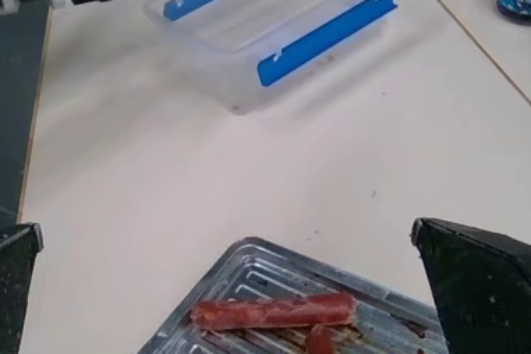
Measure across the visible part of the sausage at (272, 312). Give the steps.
Real size ≈ 8.9 cm
Edges: (191, 317), (354, 307)
Size in the image = sqrt((354 - 191)^2 + (317 - 307)^2) = 163 px
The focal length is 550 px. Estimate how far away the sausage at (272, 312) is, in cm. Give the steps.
Distance = focal length * real size / size in the image = 550 * 8.9 / 163 = 30.0 cm
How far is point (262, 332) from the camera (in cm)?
30.8
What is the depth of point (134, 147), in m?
0.448
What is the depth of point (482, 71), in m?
0.445
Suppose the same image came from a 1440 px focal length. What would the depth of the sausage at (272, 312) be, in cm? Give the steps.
Distance = focal length * real size / size in the image = 1440 * 8.9 / 163 = 78.6 cm
